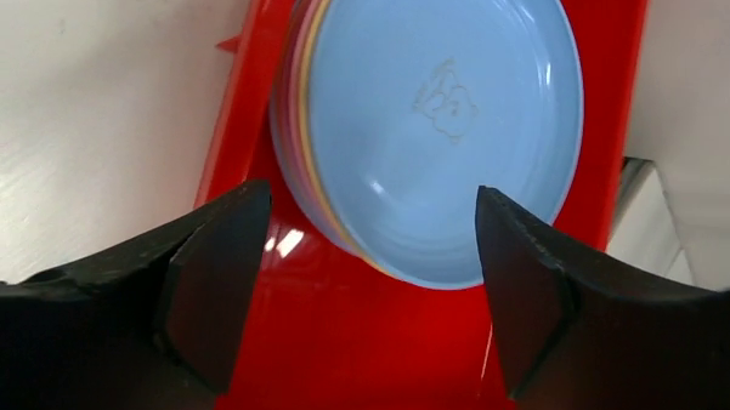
How far is the red plastic bin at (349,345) from where the picture was taken?
approx. 310 millimeters
Tell me the sideways distance I'd have to cover to line up with the red plastic bin.
left by 20 millimeters
